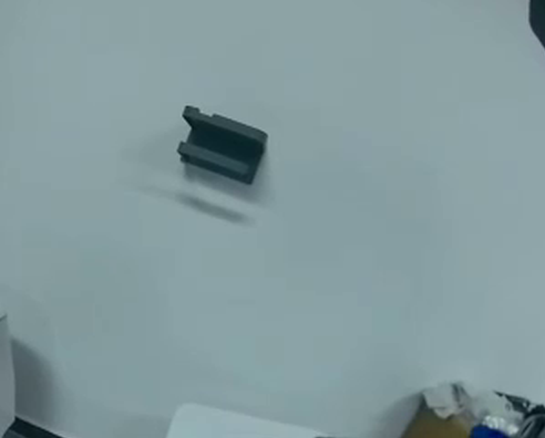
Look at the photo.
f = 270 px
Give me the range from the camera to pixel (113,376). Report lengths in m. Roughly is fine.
around 0.63 meters

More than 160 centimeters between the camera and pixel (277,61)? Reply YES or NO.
NO

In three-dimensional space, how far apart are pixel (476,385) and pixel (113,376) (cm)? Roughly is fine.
around 117 centimeters

